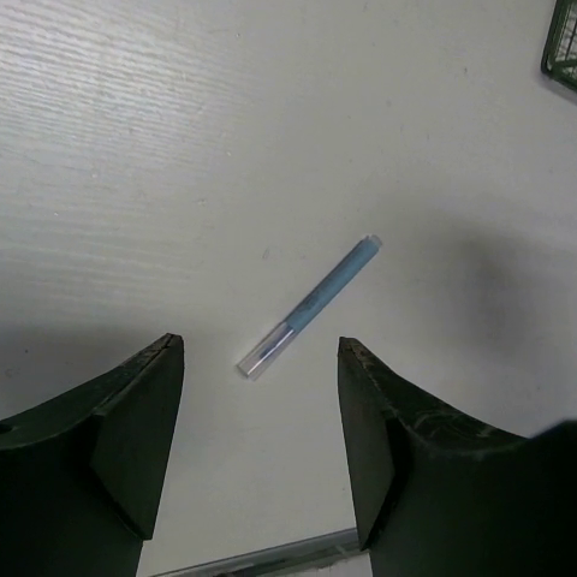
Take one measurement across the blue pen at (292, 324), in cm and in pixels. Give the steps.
Real size ≈ 12.0 cm
Edge pixels: (243, 374), (378, 239)
Apparent size = √((378 − 243)² + (374 − 239)²) = 191 px
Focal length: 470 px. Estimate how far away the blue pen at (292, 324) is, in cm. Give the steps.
Depth = focal length × real size ÷ apparent size = 470 × 12.0 ÷ 191 = 29.5 cm
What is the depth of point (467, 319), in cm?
37.1
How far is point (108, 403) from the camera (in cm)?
9.0
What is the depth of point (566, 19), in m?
0.348
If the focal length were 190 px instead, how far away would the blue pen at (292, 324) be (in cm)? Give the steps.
Depth = focal length × real size ÷ apparent size = 190 × 12.0 ÷ 191 = 11.9 cm
